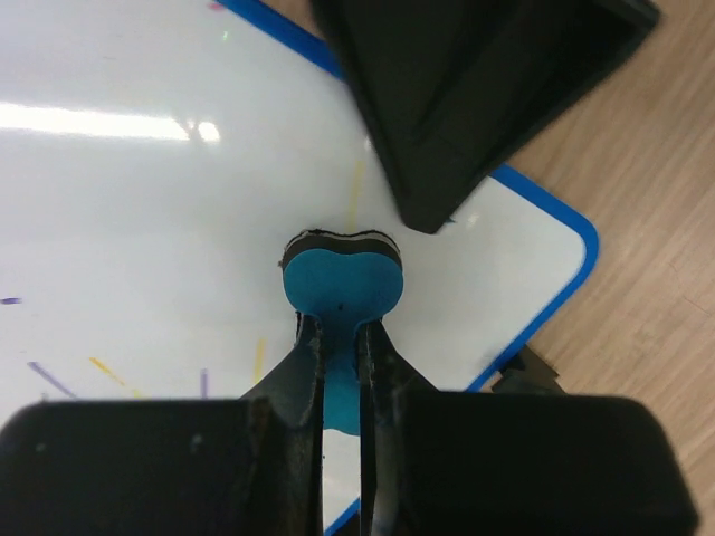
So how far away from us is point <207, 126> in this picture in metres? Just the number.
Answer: 0.128
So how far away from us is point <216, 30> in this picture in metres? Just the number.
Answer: 0.115
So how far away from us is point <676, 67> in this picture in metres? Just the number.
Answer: 0.161
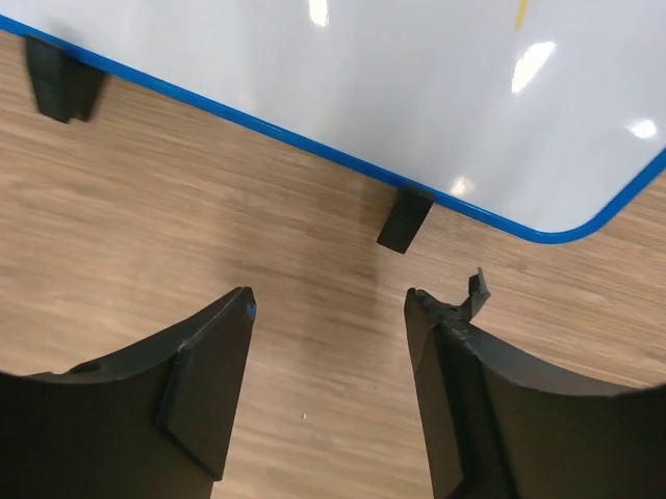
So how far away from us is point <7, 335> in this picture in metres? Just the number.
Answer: 0.189
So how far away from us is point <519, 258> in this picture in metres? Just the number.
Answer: 0.190
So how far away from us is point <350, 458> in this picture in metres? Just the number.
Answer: 0.197
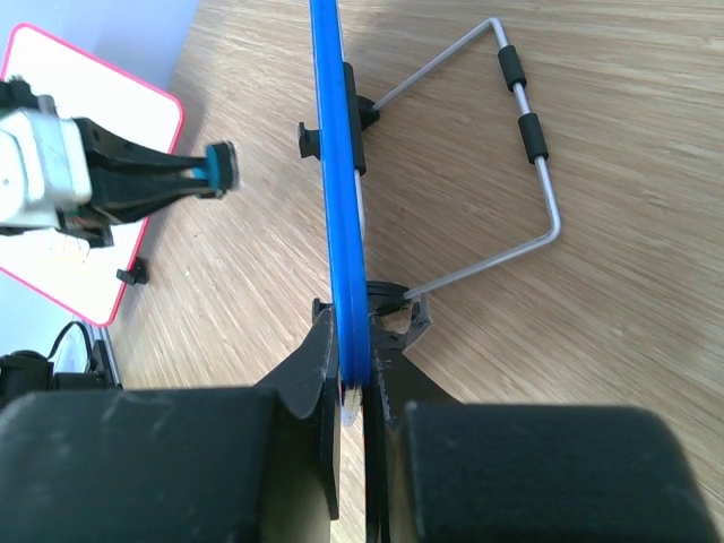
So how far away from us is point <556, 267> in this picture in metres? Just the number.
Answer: 0.217
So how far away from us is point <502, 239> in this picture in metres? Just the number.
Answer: 0.241
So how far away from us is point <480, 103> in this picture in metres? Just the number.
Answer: 0.268
